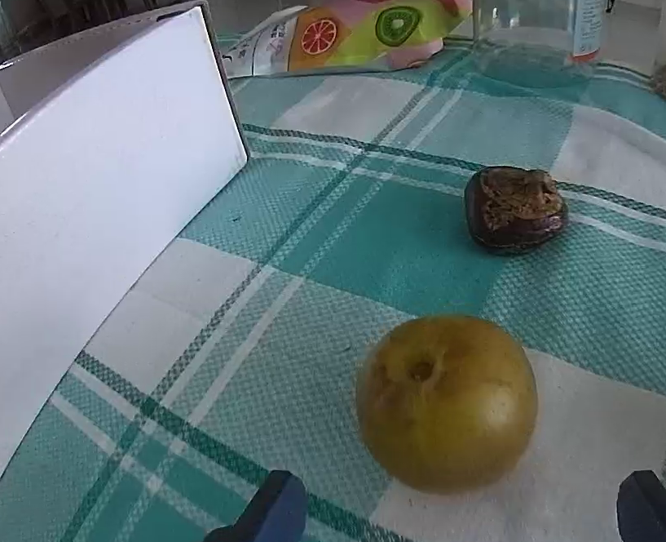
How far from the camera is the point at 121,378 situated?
19.8cm

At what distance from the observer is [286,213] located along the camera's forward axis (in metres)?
0.247

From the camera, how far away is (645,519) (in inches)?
2.95

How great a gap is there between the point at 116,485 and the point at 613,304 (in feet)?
0.651

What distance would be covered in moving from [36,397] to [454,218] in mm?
207

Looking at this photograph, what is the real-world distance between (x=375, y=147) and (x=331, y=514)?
0.644 feet

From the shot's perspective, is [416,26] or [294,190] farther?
[416,26]

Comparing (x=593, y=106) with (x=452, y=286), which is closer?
(x=452, y=286)

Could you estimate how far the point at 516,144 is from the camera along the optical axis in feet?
0.817

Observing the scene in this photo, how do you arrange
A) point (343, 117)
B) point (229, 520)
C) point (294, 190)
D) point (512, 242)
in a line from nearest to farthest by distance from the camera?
point (229, 520) < point (512, 242) < point (294, 190) < point (343, 117)

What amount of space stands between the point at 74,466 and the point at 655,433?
215 mm

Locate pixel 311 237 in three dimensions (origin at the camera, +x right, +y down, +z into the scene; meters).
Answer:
(-0.010, -0.015, 0.229)

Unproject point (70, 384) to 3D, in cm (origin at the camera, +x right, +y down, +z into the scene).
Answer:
(-12.3, 4.5, 20.4)

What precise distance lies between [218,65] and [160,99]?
4.1cm

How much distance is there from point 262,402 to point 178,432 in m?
0.035

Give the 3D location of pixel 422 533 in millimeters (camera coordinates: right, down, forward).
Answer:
(23, 74, 127)

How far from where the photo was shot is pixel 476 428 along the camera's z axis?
0.353 ft

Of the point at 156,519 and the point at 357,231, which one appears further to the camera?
the point at 357,231

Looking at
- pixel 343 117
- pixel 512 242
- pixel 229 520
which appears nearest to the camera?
pixel 229 520

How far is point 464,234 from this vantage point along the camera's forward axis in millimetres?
208

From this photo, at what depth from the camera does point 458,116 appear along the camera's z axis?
28.1 centimetres

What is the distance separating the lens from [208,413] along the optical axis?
0.176 meters

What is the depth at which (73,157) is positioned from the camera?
0.192m
